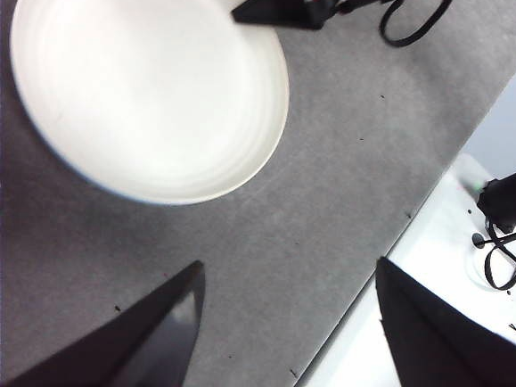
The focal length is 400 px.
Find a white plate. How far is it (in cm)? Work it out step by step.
Pixel: (159, 96)
Edge pixels: (16, 81), (287, 81)
Size in the image = 287 − 16 = 271 px
Real size ≈ 20.1 cm
Distance from the camera = focal length × real size ÷ size in the image = 400 × 20.1 ÷ 271 = 29.7 cm
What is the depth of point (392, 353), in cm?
10.7
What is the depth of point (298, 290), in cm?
38.3
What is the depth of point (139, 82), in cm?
32.1
